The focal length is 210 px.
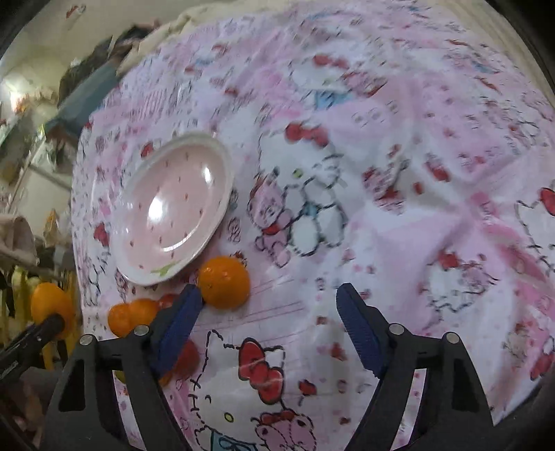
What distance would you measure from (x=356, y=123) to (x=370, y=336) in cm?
19.2

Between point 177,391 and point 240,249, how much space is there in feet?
0.519

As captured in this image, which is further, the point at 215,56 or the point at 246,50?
the point at 215,56

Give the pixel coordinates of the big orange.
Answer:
(49, 302)

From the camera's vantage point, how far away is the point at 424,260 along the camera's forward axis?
125mm

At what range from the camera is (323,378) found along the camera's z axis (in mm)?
112

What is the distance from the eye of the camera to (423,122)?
0.152m

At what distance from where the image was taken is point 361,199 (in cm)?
17.0

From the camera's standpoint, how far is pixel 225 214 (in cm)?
20.8

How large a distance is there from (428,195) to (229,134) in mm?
232

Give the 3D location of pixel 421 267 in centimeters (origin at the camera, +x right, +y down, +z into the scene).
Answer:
(11.0, 2.6, 12.4)

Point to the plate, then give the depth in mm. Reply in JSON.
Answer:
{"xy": [173, 205], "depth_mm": 247}

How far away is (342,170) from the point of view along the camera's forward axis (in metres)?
0.175

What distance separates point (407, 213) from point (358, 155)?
0.228ft

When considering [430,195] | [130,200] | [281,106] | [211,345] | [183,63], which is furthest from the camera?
[183,63]

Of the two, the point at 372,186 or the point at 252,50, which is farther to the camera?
the point at 252,50

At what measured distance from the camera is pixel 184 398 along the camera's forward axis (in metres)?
0.143

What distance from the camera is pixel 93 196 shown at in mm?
296

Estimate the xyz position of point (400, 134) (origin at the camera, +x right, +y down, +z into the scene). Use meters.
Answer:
(0.124, -0.091, 0.160)
